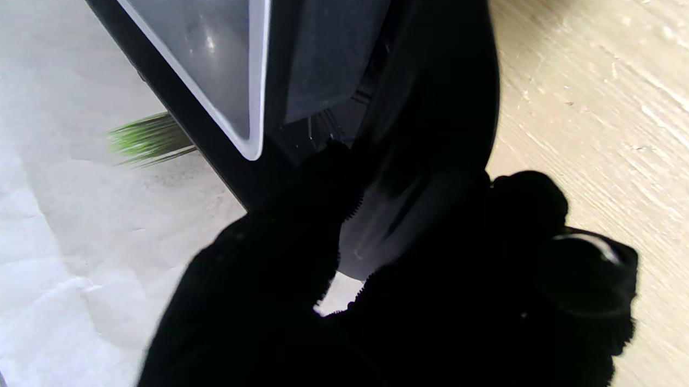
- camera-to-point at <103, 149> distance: 43.3 centimetres
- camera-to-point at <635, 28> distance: 17.1 centimetres
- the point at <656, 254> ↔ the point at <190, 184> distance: 53.7 centimetres
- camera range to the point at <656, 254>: 23.9 centimetres
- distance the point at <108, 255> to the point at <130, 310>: 7.6 centimetres
